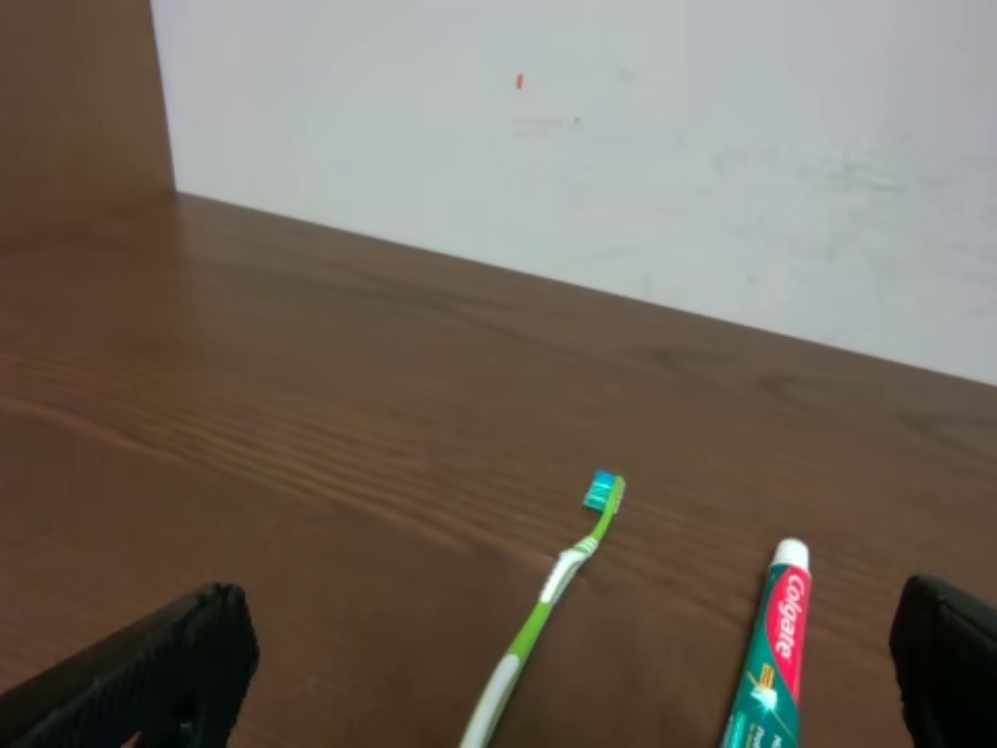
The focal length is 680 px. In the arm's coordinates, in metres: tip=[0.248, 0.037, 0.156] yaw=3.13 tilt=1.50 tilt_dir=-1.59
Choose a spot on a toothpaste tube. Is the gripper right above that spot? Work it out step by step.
Toothpaste tube: at (767, 663)
Spot straight below the gripper: below the picture
Error right in the picture: about 0.114 m
Error up in the picture: about 0.115 m
Picture right, in the arm's axes = (cos(yaw), sin(yaw)) = (cos(3.13), sin(3.13)) = (-1.000, 0.012)
Picture up, in the arm's axes = (-sin(yaw), cos(yaw)) = (-0.012, -1.000)
Move = error right * picture right + error up * picture up = 0.114 * (-1.000, 0.012) + 0.115 * (-0.012, -1.000) = (-0.115, -0.114) m
New position = tip + move = (0.248, 0.037) + (-0.115, -0.114) = (0.133, -0.077) m
Length of the move = sqrt((-0.115)^2 + (-0.114)^2) = 0.162 m
Lined up (within 0.02 m)? 0.162 >= 0.02, so no
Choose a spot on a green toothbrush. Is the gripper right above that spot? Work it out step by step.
Green toothbrush: at (563, 570)
Spot straight below the gripper: below the picture
Error right in the picture: about 0.030 m
Error up in the picture: about 0.167 m
Picture right, in the arm's axes = (cos(yaw), sin(yaw)) = (cos(3.13), sin(3.13)) = (-1.000, 0.012)
Picture up, in the arm's axes = (-sin(yaw), cos(yaw)) = (-0.012, -1.000)
Move = error right * picture right + error up * picture up = 0.030 * (-1.000, 0.012) + 0.167 * (-0.012, -1.000) = (-0.032, -0.167) m
New position = tip + move = (0.248, 0.037) + (-0.032, -0.167) = (0.216, -0.130) m
Length of the move = sqrt((-0.032)^2 + (-0.167)^2) = 0.170 m
Lined up (within 0.02 m)? 0.170 >= 0.02, so no
